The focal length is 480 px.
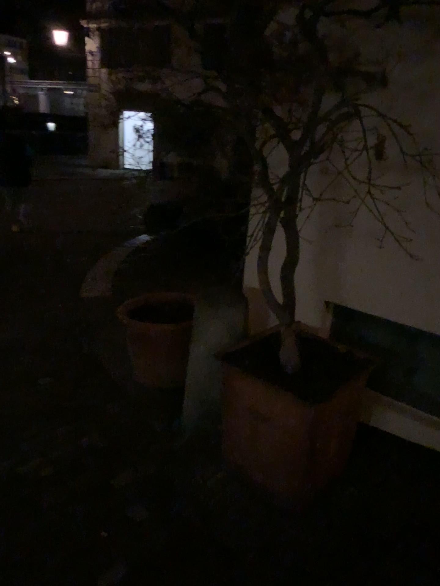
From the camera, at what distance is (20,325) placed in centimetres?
388

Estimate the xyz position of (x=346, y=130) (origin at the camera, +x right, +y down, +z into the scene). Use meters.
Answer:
(0.43, -0.53, 1.63)

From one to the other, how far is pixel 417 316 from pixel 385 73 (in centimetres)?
100

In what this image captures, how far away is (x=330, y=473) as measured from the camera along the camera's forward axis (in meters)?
2.07

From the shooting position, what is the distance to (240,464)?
210 centimetres

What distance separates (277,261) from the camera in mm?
2545

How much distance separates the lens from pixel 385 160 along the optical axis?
1735 millimetres

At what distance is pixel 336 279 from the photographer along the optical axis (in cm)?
231

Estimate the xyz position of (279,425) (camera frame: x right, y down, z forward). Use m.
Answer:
(0.23, 0.53, 1.82)

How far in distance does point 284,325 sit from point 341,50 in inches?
41.5

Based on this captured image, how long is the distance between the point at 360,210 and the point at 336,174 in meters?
0.61

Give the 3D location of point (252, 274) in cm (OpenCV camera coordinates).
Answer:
(18, -6, 258)

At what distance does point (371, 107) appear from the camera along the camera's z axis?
1350 mm

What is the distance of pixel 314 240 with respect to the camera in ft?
7.56

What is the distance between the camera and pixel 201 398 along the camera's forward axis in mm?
2348
